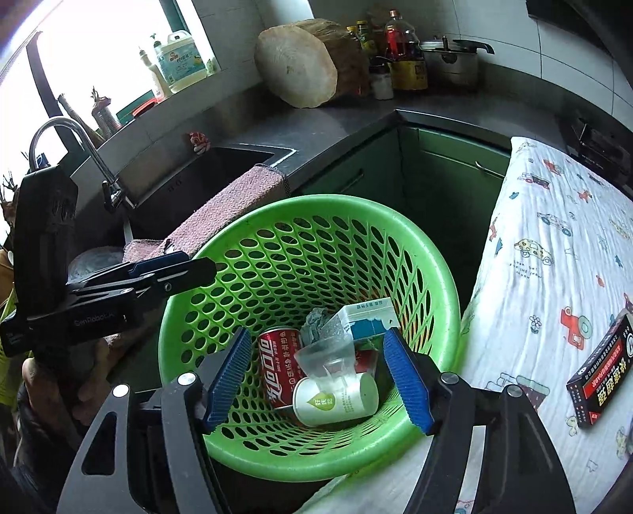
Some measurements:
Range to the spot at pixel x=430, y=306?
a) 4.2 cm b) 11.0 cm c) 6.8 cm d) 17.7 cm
d
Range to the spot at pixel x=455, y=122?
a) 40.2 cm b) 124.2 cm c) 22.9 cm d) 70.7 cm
a
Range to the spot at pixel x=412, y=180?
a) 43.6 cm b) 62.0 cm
b
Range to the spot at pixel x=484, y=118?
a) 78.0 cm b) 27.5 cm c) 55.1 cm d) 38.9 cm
d
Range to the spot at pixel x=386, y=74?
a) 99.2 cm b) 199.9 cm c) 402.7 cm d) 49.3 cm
d
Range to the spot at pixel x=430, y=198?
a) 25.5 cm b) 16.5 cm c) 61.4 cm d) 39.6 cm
c
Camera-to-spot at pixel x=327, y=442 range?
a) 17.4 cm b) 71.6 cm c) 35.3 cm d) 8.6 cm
a
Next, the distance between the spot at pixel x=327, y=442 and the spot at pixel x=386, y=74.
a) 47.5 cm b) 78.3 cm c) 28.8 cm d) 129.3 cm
b
